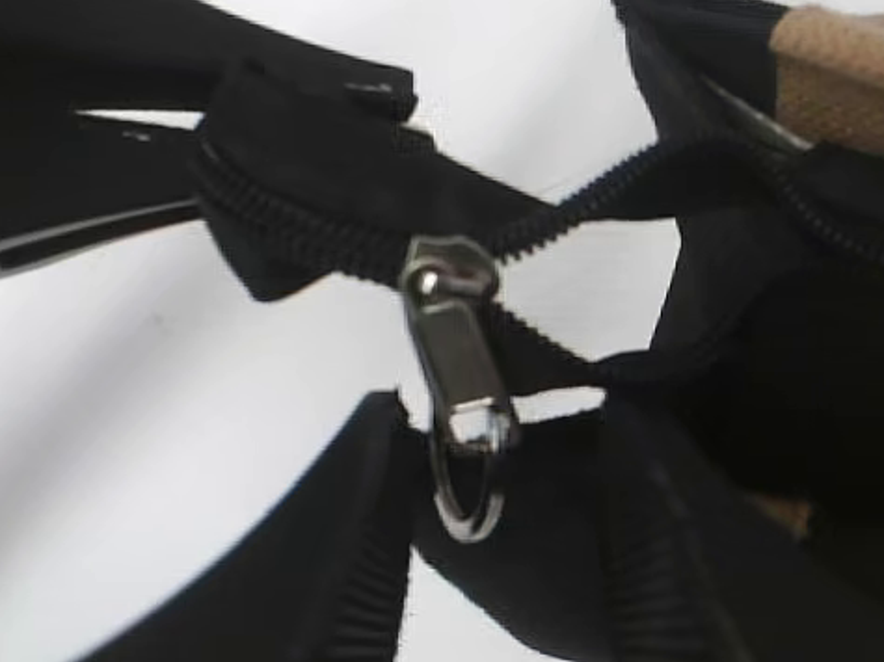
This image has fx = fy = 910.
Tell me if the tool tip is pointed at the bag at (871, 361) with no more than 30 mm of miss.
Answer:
No
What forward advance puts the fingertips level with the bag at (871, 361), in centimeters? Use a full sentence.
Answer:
Along the gripper's pointing direction, the bag at (871, 361) lies ahead of the fingertips by 0.7 cm.
